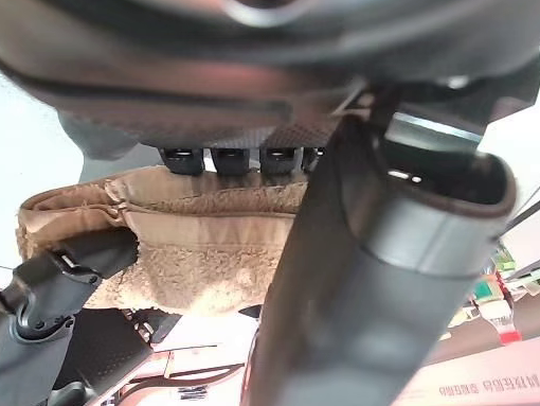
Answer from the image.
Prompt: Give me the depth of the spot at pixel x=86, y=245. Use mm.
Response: 152 millimetres

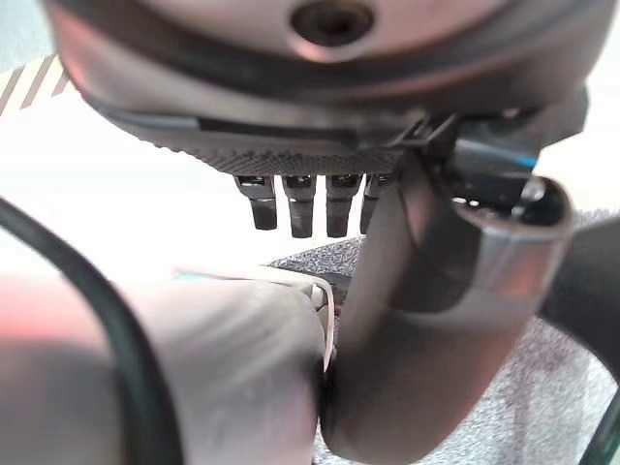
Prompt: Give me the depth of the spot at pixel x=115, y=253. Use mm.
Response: 549 millimetres

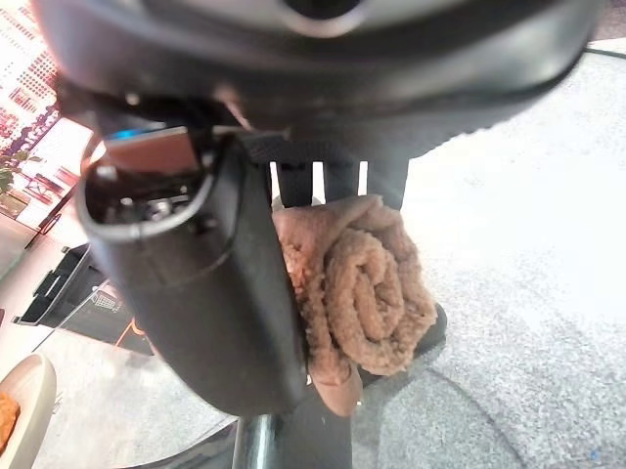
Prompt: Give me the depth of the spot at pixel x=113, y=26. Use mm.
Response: 42 millimetres

